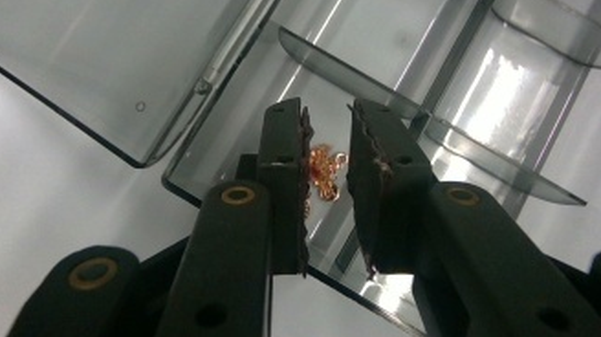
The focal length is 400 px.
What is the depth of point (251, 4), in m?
0.12
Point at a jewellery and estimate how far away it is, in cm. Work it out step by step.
Location: (325, 162)
Opposite edges: (328, 145), (328, 200)
Apparent size = 200 - 145 = 55 px
Real size ≈ 2.1 cm
Depth = focal length · real size / apparent size = 400 · 2.1 / 55 = 15.3 cm
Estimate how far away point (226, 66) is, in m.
0.11
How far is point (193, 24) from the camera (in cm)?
16.3
